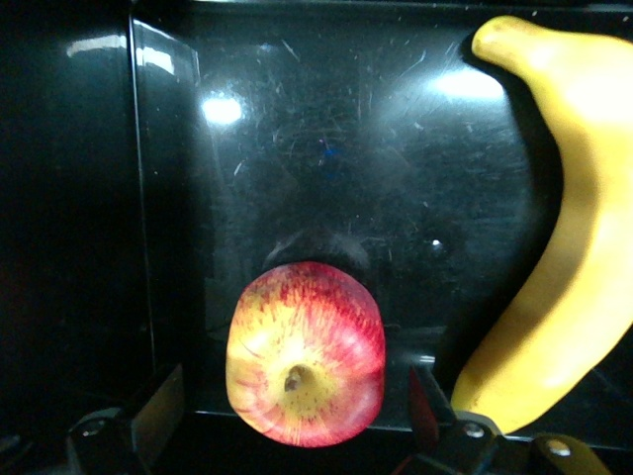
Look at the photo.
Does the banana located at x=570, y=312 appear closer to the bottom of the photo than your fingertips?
No
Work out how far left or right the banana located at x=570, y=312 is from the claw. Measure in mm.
114 millimetres to the right
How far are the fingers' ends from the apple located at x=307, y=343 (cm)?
Approx. 3.7 centimetres
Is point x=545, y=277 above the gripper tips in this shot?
Yes
